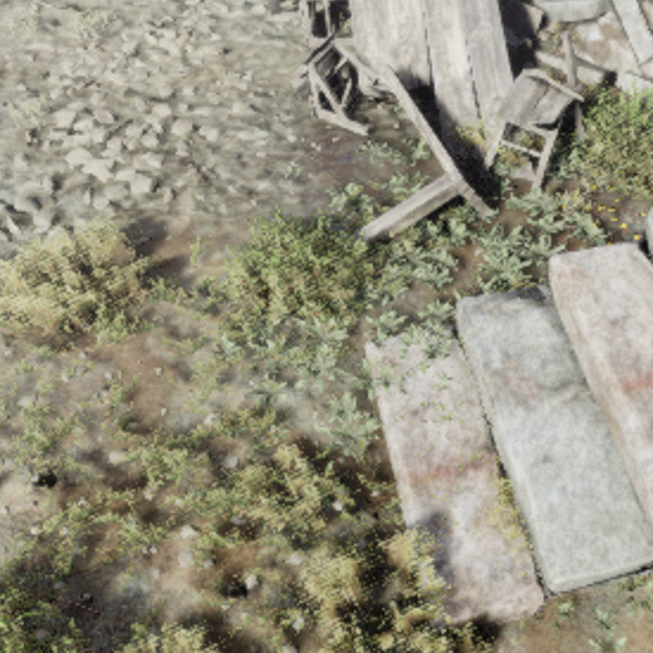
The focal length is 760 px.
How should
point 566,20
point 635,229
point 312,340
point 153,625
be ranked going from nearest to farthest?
point 153,625 < point 312,340 < point 635,229 < point 566,20

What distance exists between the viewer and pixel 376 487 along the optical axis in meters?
5.18

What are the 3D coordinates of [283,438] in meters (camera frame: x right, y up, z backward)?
(-0.27, -0.82, -5.52)

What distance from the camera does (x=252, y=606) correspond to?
4775 mm

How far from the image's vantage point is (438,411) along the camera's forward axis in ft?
17.9

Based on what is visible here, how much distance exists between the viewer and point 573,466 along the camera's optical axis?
4682mm

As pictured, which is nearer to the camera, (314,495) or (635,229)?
(314,495)

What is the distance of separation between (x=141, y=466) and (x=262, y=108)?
4.26m

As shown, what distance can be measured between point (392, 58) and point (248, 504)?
493 cm

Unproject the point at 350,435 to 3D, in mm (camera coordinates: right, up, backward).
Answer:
(194, -806, -5512)

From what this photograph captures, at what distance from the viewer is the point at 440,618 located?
4.42 meters

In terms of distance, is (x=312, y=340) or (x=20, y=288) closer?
(x=312, y=340)

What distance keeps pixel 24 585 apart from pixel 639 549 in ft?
12.6

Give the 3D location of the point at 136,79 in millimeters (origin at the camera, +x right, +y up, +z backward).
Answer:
(-1796, 2407, -8892)

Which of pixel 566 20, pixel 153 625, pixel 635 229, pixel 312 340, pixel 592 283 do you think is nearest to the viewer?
pixel 153 625

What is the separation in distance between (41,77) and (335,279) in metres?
4.40

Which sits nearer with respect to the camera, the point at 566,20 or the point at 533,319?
the point at 533,319

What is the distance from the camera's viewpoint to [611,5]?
8367 millimetres

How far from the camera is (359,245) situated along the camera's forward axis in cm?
644

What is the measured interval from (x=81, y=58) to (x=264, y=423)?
5.44 metres

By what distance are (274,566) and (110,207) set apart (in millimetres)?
3902

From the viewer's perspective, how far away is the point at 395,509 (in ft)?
16.8

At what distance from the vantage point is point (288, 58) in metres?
8.97
